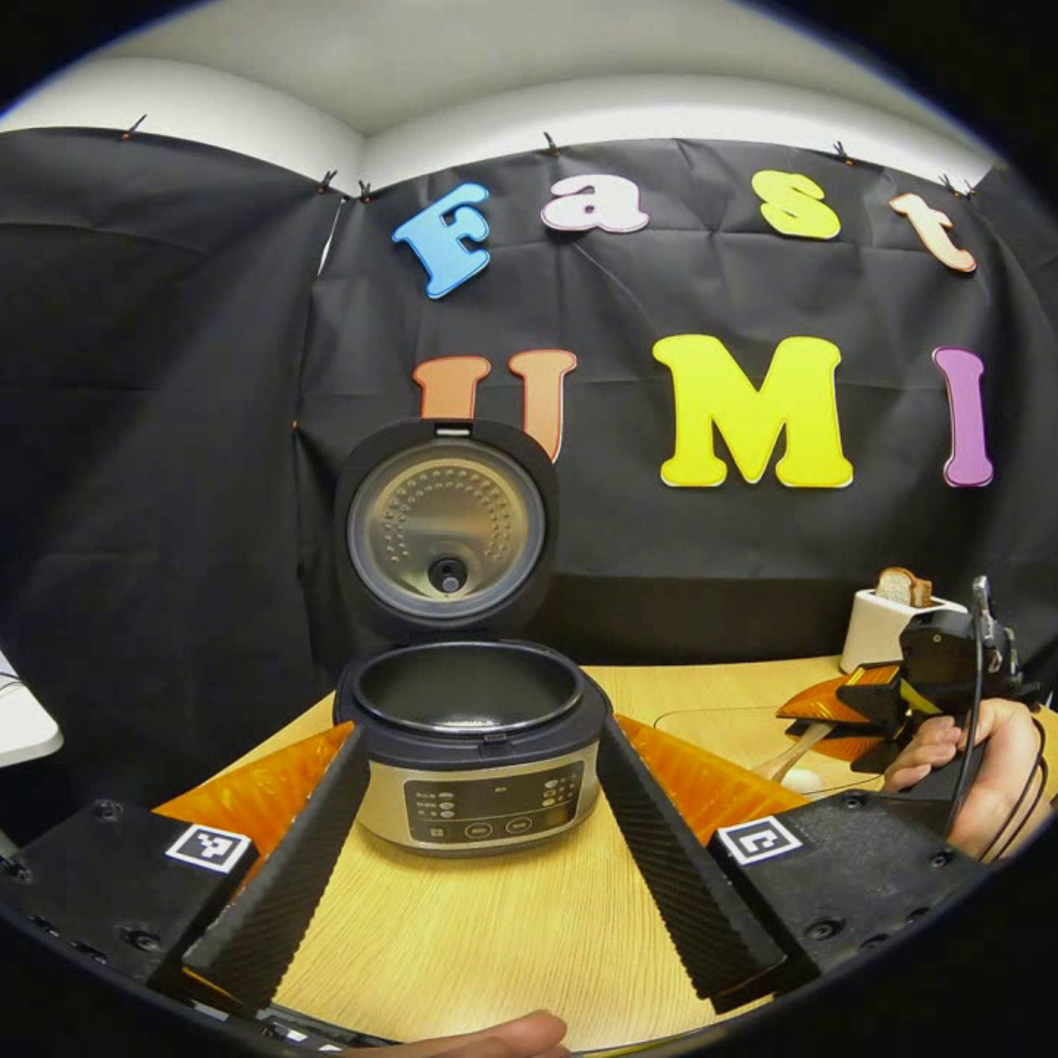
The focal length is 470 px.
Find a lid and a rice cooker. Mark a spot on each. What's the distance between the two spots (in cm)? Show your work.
Lid: at (447, 479), depth: about 42.2 cm
Rice cooker: at (420, 541), depth: about 44.7 cm
Difference in the image plane: about 7.0 cm
Depth difference = 44.7 - 42.2 = 2.5 cm
Total distance = sqrt(difference in the image plane^2 + depth difference^2) = sqrt(7.0^2 + 2.5^2) = 7.4 cm
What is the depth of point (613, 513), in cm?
72.6
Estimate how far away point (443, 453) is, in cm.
40.4
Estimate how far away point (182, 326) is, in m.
0.694
